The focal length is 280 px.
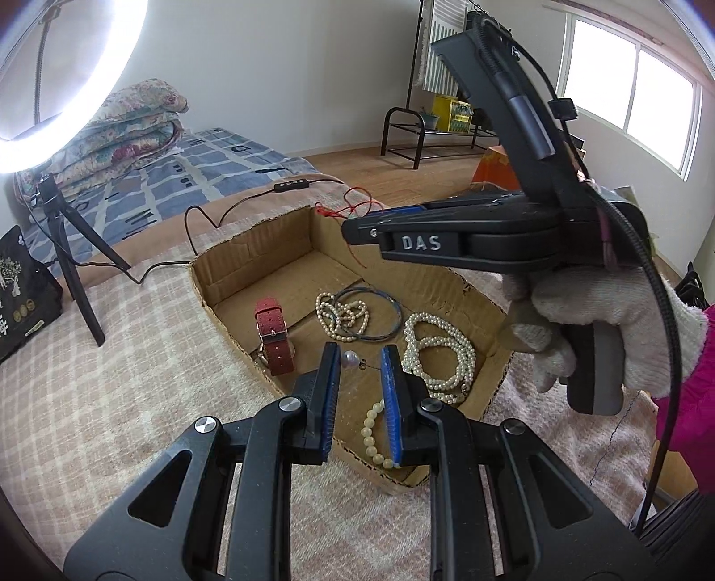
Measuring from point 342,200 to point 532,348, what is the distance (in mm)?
397

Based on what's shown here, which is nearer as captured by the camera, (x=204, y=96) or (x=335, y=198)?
(x=335, y=198)

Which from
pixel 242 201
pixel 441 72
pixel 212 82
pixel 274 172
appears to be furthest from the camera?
pixel 441 72

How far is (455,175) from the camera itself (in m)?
1.662

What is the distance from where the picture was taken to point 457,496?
0.041m

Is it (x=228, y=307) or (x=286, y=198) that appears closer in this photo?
(x=228, y=307)

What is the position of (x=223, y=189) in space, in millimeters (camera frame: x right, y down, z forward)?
(-288, -198, 514)

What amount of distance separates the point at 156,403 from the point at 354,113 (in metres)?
1.985

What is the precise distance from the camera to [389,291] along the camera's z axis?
0.289m

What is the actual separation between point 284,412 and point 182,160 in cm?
91.9

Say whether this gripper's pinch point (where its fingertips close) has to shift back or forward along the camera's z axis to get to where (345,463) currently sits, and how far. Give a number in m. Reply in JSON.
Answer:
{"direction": "forward", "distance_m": 0.034}

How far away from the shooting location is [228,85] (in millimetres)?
1051

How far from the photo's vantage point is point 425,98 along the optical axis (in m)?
1.706

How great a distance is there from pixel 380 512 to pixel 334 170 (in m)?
1.585

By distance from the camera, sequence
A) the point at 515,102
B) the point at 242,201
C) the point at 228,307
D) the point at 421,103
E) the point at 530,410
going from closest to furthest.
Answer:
the point at 515,102 → the point at 530,410 → the point at 228,307 → the point at 242,201 → the point at 421,103

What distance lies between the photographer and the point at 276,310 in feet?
0.627

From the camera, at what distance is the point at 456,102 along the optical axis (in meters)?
1.623

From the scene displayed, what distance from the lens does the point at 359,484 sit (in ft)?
0.505

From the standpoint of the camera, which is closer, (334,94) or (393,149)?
(334,94)

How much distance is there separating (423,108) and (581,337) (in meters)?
1.961

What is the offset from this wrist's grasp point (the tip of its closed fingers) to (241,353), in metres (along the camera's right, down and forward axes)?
(-0.074, 0.011, 0.030)

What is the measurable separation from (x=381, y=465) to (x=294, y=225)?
0.255 metres

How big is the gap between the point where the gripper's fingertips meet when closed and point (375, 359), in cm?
10.7

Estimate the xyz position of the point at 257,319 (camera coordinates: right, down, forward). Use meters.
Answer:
(-0.071, 0.026, 0.183)

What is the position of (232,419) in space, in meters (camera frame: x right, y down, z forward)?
(-0.098, 0.107, 0.179)

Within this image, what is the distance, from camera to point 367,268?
0.298m

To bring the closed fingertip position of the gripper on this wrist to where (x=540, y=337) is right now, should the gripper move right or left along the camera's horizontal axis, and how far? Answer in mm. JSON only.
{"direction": "right", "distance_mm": 86}
